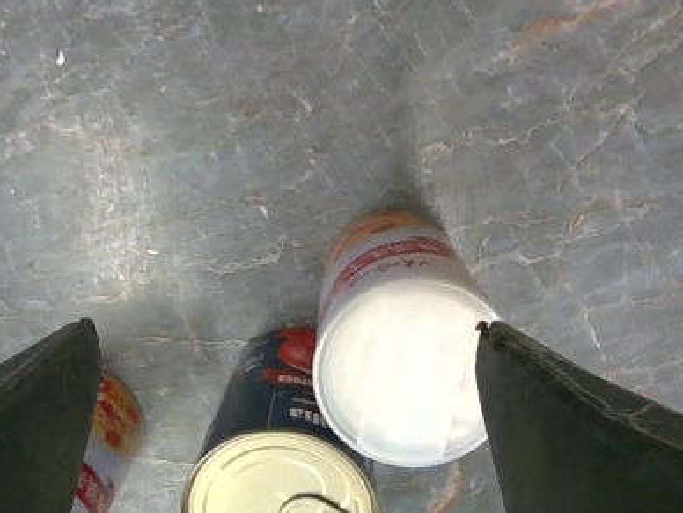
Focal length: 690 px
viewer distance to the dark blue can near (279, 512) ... 0.25 m
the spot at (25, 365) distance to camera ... 0.11 m
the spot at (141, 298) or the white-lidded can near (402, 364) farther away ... the spot at (141, 298)
